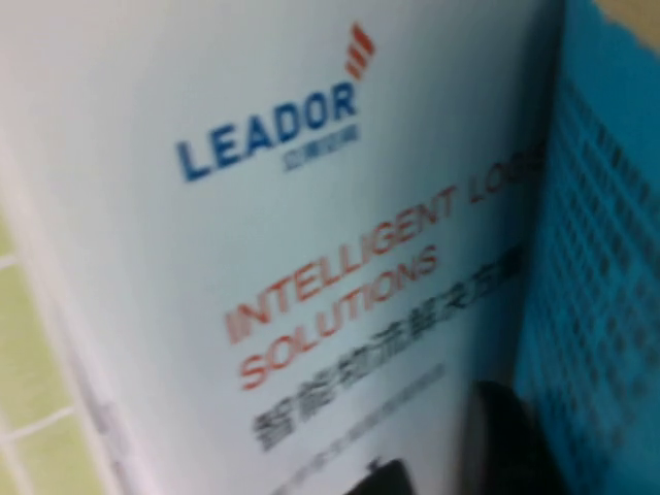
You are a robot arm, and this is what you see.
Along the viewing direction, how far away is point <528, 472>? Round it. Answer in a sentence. It's roughly 3 inches from the lens.
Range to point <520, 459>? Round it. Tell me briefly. 3 inches or so.
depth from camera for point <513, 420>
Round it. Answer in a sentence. It's 4 inches away.
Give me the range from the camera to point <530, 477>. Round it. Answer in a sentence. It's about 3 inches away.
